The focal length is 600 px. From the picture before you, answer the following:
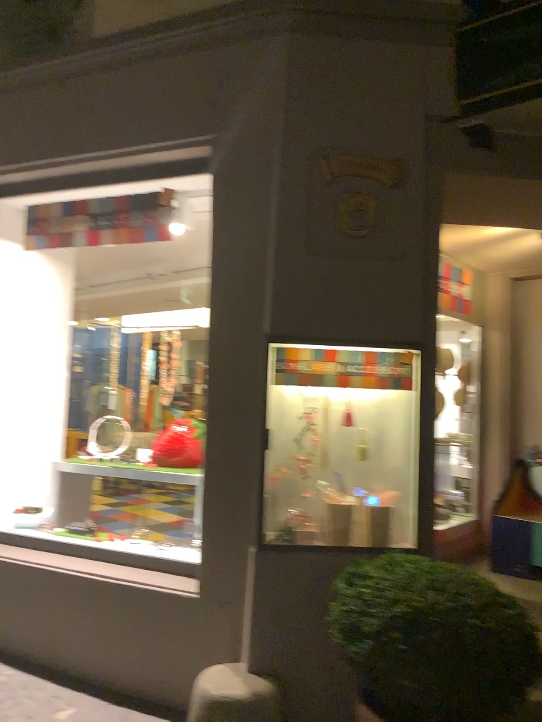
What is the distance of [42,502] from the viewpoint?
4176mm

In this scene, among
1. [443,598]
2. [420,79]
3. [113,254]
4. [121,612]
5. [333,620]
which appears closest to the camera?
[443,598]

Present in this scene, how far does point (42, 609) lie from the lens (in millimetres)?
3375

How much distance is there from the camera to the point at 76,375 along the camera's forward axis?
4.51 metres

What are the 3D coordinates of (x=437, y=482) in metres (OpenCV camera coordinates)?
(0.87, 0.67, 3.13)

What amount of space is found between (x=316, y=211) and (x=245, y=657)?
2.05 m

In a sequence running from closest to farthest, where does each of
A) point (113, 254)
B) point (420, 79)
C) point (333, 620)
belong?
point (333, 620) < point (420, 79) < point (113, 254)

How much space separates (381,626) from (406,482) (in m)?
0.85

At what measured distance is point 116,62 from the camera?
3.41m

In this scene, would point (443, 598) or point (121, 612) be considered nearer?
point (443, 598)

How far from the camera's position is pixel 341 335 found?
2.80 m

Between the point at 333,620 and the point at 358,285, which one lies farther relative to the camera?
the point at 358,285

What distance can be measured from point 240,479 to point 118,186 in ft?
6.23

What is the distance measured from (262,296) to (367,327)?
0.53 m

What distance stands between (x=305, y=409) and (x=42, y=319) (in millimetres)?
2261

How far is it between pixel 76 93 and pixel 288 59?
4.42 ft

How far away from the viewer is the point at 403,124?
2.93 metres

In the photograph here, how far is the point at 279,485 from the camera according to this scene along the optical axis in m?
2.86

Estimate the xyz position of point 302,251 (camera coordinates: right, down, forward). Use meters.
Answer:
(0.15, -0.48, 2.83)

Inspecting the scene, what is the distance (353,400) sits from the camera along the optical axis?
289cm

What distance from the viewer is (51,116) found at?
142 inches

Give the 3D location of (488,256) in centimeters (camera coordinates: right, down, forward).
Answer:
(167, -74, 459)

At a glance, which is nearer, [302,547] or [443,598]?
[443,598]
